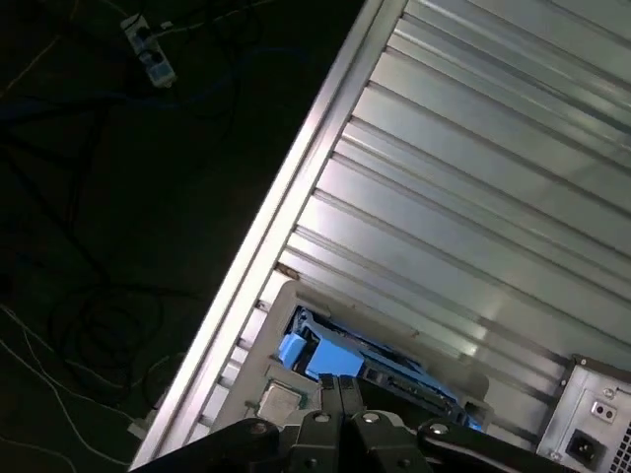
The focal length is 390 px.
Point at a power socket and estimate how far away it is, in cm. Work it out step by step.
Position in the image: (145, 44)
Edge pixels: (138, 57), (160, 46)
Size in pixels = sqrt((160 - 138)^2 + (57 - 46)^2) = 25 px
Actual size: about 7.5 cm
Depth = focal length * actual size / size in pixels = 390 * 7.5 / 25 = 117.0 cm
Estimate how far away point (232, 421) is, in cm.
34.9
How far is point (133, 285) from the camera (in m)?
1.182
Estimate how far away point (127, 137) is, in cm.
119.1
